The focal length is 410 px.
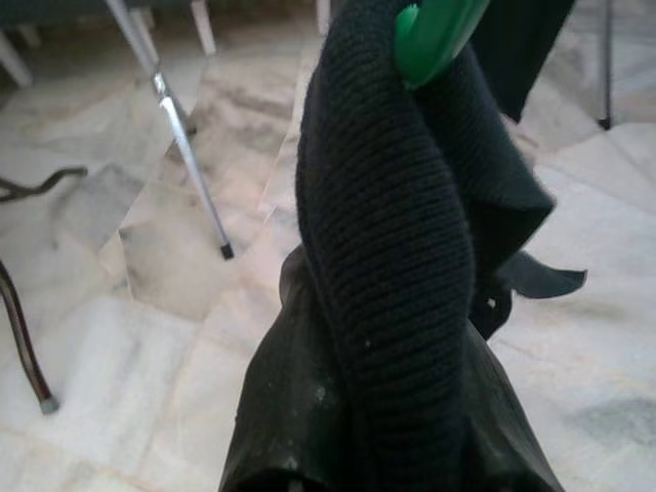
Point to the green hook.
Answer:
[437,36]

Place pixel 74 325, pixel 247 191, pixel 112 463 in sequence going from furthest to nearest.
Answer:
pixel 247 191 → pixel 74 325 → pixel 112 463

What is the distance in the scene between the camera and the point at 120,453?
694 mm

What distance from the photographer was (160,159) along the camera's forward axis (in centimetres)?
105.3

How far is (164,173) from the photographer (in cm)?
102.4

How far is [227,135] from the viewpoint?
1096 millimetres

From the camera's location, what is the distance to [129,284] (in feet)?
2.818

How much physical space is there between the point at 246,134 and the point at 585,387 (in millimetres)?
951

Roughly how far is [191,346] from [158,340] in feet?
0.223

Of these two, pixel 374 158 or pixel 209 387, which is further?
pixel 209 387

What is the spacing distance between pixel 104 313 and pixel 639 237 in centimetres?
114.9

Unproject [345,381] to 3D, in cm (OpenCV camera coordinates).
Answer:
(0.3, 1.9, 5.9)

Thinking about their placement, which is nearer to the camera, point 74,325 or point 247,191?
point 74,325

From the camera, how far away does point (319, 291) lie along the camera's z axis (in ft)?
0.211

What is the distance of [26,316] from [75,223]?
228 mm

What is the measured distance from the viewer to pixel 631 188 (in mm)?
958

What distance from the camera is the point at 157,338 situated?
31.33 inches

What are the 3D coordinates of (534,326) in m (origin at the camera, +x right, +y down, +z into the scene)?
(0.402, 0.144, 0.788)
